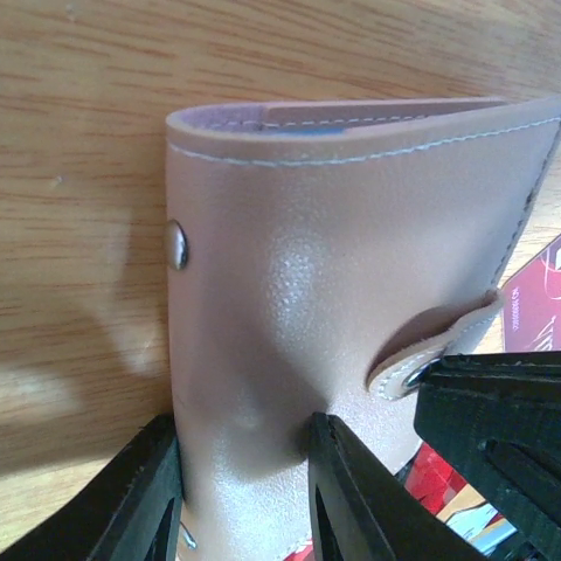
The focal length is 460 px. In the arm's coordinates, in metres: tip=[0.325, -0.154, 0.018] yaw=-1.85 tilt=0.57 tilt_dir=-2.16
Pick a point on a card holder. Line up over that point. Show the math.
Card holder: pixel (346, 230)
Where the gripper would land: (246, 439)
Error right in the image ≈ 0.011 m
Error up in the image ≈ 0.051 m
Image right, in the arm's axes = (cos(yaw), sin(yaw)) = (cos(-1.85), sin(-1.85)) = (-0.276, -0.961)
Image up, in the arm's axes = (-sin(yaw), cos(yaw)) = (0.961, -0.276)
Move = error right · image right + error up · image up = 0.011 · (-0.276, -0.961) + 0.051 · (0.961, -0.276) = (0.046, -0.025) m
Target = tip + move = (0.325, -0.154) + (0.046, -0.025) = (0.371, -0.179) m
Distance to move = √(0.046² + (-0.025)²) = 0.052 m
Lined up to begin with (within 0.02 m)? 0.052 ≥ 0.02, so no
